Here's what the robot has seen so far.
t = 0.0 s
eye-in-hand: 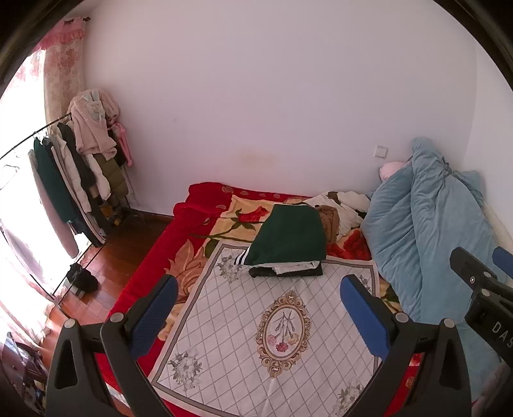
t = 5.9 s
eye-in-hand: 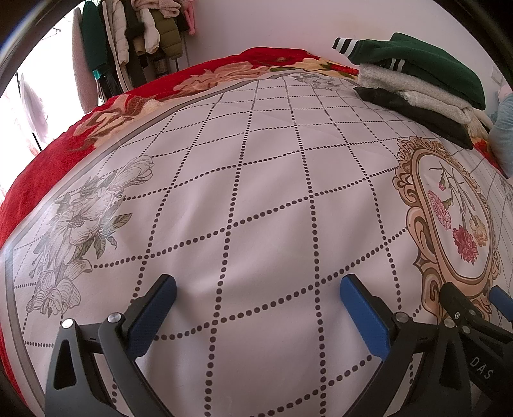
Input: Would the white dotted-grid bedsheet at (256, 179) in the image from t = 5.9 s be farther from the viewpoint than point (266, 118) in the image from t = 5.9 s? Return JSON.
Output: {"estimate": false}
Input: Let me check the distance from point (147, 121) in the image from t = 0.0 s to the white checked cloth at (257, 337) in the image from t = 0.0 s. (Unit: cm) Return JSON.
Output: {"estimate_cm": 154.0}
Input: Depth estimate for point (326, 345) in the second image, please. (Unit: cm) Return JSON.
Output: {"estimate_cm": 7.6}
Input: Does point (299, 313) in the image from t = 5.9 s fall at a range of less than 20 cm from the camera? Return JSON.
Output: {"estimate": true}
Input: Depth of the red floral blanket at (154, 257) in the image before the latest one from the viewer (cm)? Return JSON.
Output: {"estimate_cm": 85.6}
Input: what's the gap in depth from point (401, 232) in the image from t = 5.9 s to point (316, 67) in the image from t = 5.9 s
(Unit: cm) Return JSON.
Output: {"estimate_cm": 41.6}
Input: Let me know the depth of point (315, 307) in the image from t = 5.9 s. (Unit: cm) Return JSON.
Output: {"estimate_cm": 8.8}
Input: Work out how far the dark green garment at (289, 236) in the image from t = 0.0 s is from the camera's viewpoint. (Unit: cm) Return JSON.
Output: {"estimate_cm": 83.4}
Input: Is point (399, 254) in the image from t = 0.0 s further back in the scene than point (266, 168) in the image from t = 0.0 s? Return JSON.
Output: {"estimate": false}
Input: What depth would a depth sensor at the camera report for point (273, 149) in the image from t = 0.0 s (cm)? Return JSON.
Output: {"estimate_cm": 114.8}
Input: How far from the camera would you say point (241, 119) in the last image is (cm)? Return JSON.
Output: {"estimate_cm": 19.9}
